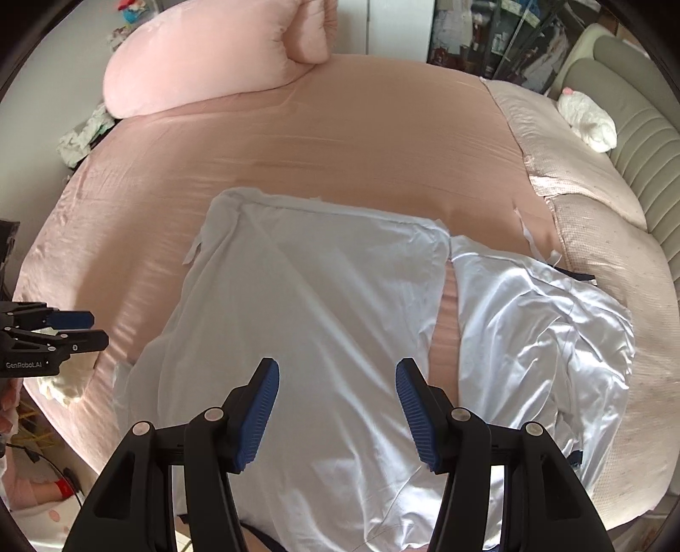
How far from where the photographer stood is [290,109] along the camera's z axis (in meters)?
0.498

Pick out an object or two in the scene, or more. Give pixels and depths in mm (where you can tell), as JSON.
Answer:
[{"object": "wrinkled white satin garment", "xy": [323, 340], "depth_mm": 286}, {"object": "plump pink pillow", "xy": [213, 55]}]

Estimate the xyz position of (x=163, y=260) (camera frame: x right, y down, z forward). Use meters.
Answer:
(-0.280, -0.053, 0.346)

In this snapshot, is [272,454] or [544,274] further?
[544,274]

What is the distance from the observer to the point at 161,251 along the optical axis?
35.3 cm

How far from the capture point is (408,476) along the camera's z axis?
205 millimetres

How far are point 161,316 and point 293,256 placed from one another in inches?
8.32

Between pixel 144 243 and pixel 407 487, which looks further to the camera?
pixel 144 243

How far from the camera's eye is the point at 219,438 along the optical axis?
2.52 inches

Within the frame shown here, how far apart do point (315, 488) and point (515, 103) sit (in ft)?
3.360

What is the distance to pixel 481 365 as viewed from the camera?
268 millimetres

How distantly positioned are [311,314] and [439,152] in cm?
38.7

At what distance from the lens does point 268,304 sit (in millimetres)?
306

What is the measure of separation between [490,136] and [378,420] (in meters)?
0.626

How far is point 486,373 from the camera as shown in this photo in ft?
0.859

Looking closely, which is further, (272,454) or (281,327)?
(281,327)

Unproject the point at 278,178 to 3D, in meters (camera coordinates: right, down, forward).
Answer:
(-0.102, -0.191, 0.397)

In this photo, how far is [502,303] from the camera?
0.286 m
